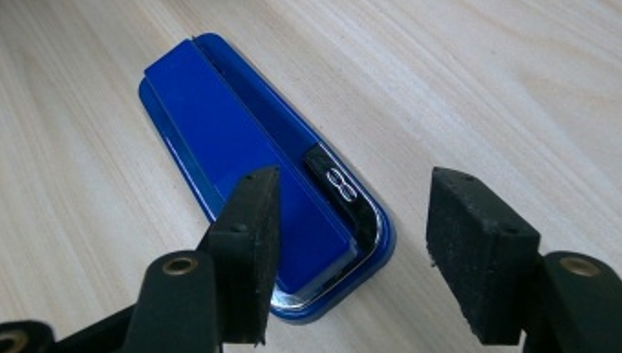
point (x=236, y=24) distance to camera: 20 centimeters.
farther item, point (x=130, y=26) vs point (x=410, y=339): Point (x=130, y=26).
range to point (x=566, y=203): 15 centimeters.
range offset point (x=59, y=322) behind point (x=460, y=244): 9 centimeters.
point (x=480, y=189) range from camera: 8 centimeters.
